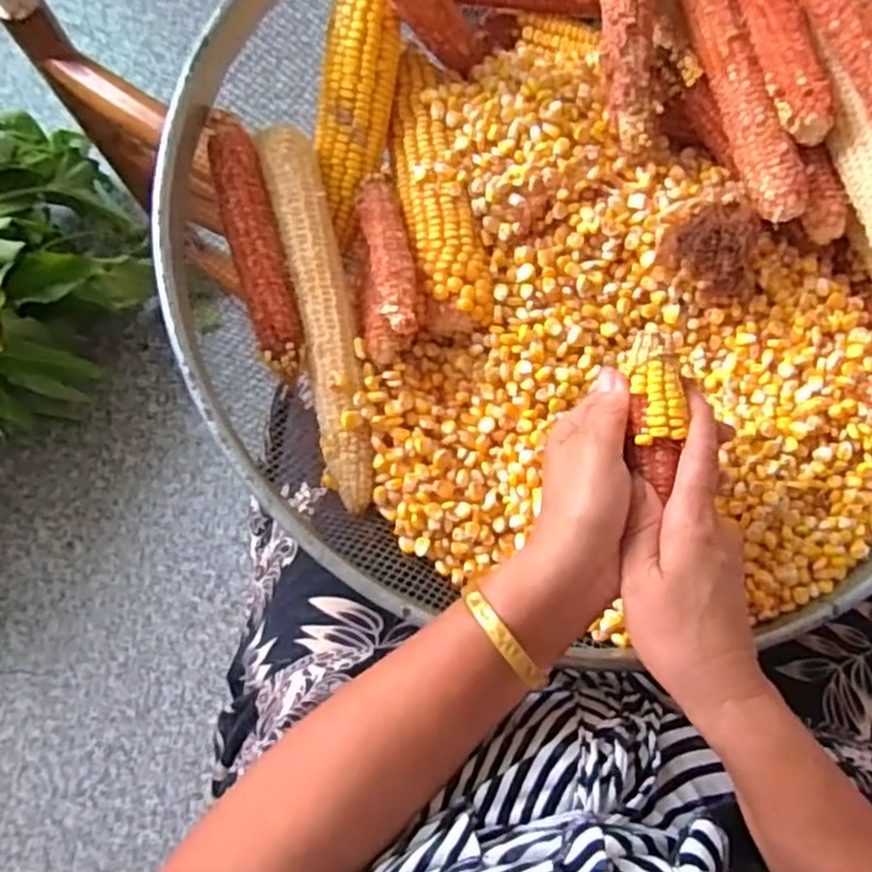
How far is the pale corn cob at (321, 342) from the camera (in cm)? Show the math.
Edge pixels: (282, 124), (365, 509)
Actual size: about 24.0 cm
Size in the image = sqrt((365 - 282)^2 + (509 - 124)^2) = 394 px
Focal length: about 710 px
Distance = focal length * actual size / size in the image = 710 * 24.0 / 394 = 43.2 cm
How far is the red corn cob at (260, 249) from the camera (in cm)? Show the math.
Edge pixels: (221, 120), (292, 380)
Actual size: about 16.1 cm
Size in the image = sqrt((292 - 221)^2 + (380 - 120)^2) = 270 px
Distance = focal length * actual size / size in the image = 710 * 16.1 / 270 = 42.3 cm
